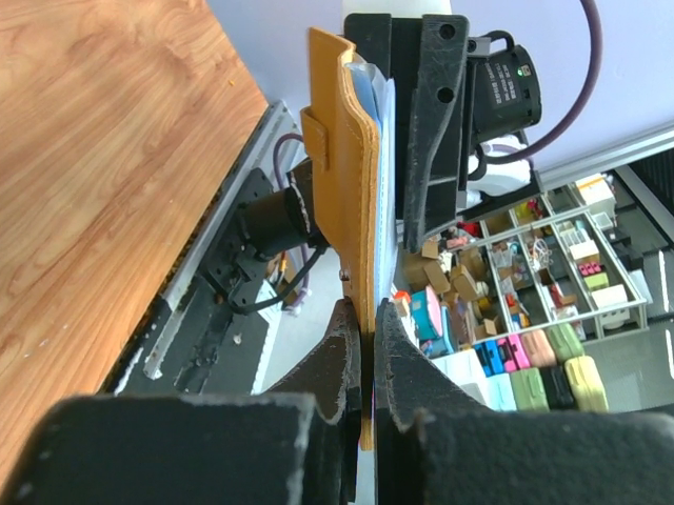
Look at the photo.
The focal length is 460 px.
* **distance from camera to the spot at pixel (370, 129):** 10.7 cm
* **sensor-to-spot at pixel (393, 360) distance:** 9.2 cm
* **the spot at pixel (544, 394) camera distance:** 359.9 cm
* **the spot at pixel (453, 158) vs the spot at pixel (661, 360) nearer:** the spot at pixel (453, 158)
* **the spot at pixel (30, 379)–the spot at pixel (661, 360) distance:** 479.7 cm
